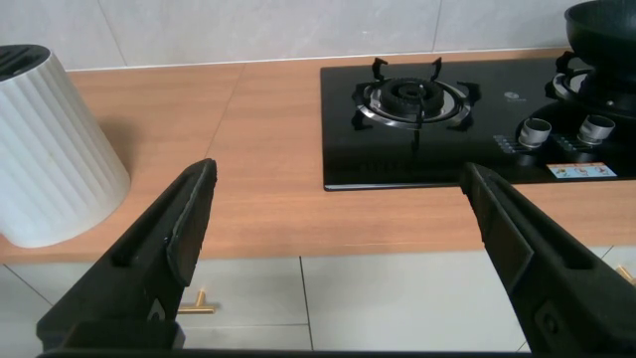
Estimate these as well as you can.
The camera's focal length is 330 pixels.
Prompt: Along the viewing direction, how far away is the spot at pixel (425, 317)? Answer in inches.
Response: 20.5

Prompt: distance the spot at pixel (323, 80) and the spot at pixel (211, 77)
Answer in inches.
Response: 9.8

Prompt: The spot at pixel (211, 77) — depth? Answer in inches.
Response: 27.9

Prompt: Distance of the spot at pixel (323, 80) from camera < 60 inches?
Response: yes

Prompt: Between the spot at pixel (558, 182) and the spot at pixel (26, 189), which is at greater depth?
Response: spot at pixel (558, 182)

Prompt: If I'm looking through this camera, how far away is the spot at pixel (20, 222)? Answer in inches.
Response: 14.4

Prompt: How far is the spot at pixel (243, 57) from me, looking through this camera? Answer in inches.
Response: 31.7

